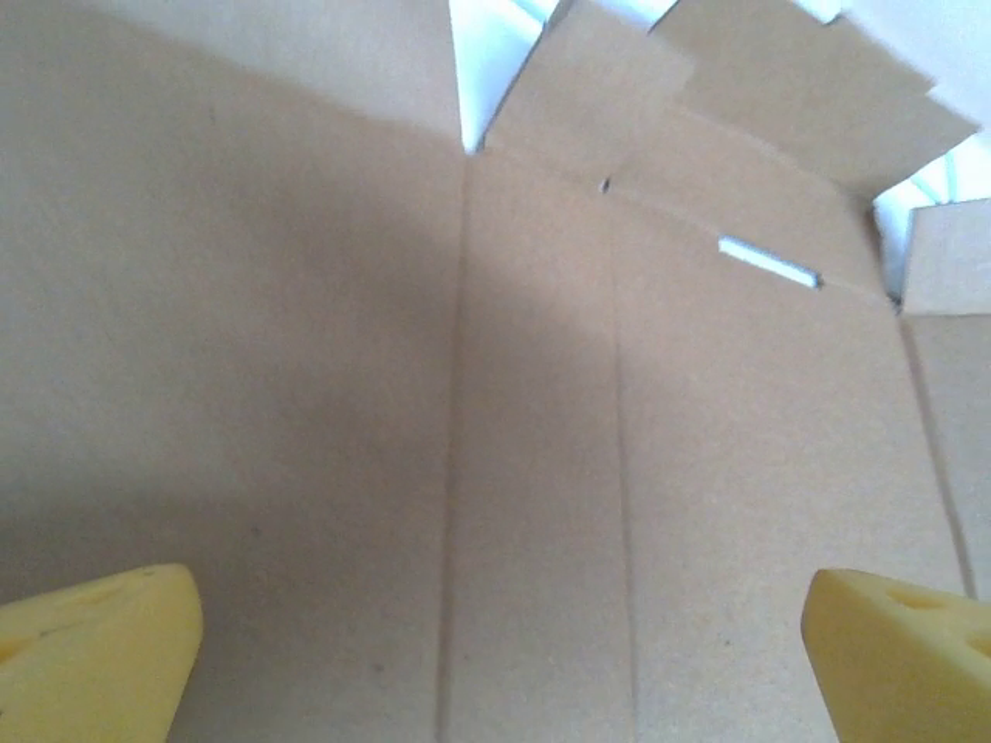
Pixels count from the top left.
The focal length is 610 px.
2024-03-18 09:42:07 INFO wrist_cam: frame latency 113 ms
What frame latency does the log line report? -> The log line reports a frame latency of 113 ms.
how much do we shift the wrist sideways to center the fingers on the bare cardboard located at (620, 387)
In centimetres, please. Roughly is fine. Return JSON. Use signs: + is left. -> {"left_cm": -4}
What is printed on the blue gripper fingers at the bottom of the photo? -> The gripper fingers are yellow, not blue, and no printing can be seen on them.
Robot self-check: advance 4 centimeters in gripper direction; still short of the bare cardboard located at (620, 387)? Return JSON. -> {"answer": true}
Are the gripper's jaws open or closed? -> Open
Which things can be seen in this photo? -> Cardboard and two gripper fingers
